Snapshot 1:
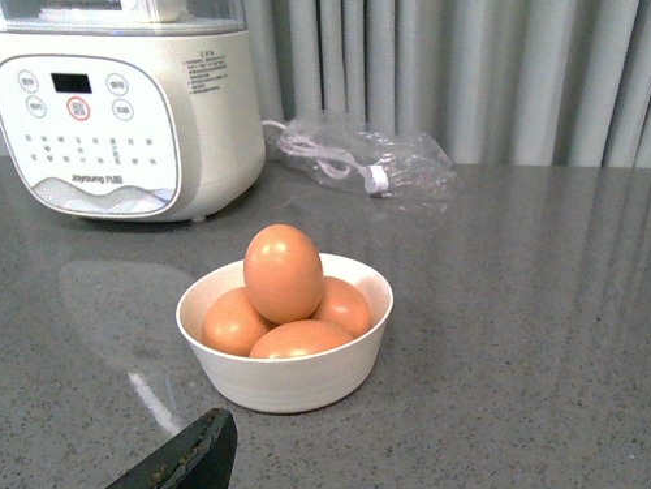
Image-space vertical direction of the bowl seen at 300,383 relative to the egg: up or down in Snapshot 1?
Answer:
down
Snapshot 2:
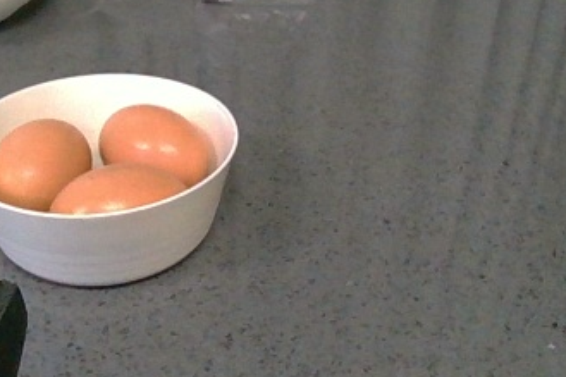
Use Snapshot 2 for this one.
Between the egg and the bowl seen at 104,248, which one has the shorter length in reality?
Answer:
the egg
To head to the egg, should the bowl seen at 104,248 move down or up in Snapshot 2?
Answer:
up
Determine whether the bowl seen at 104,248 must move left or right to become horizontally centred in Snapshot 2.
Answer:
right
